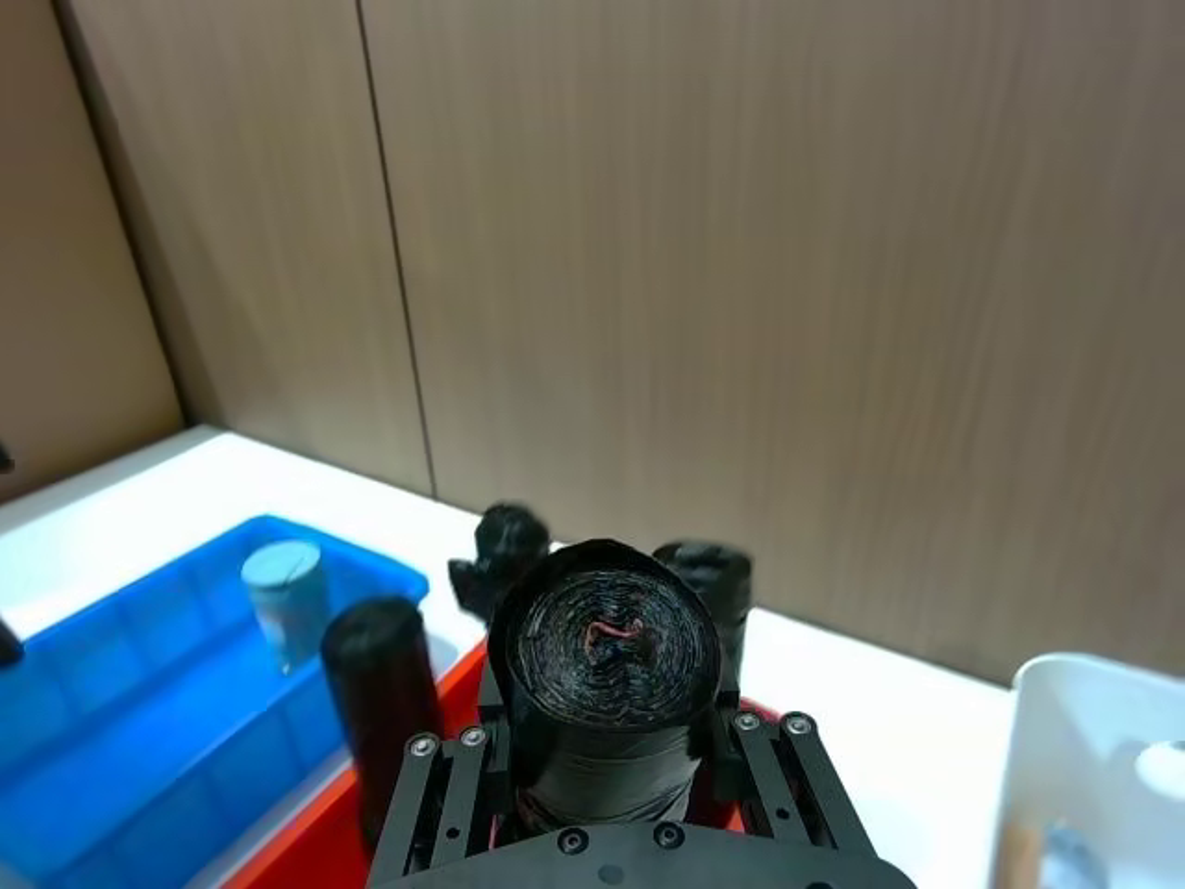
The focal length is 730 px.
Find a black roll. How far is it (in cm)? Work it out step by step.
Pixel: (373, 647)
Edges: (345, 732), (438, 711)
Apparent span = √((438 − 345)² + (732 − 711)²) = 95 px
Real span ≈ 3.8 cm
Distance = focal length × real span / apparent span = 730 × 3.8 / 95 = 29.2 cm
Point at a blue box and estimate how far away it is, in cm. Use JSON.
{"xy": [158, 730], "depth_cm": 46.0}
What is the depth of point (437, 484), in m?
0.69
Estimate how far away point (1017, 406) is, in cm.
39.5
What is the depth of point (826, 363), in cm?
44.3
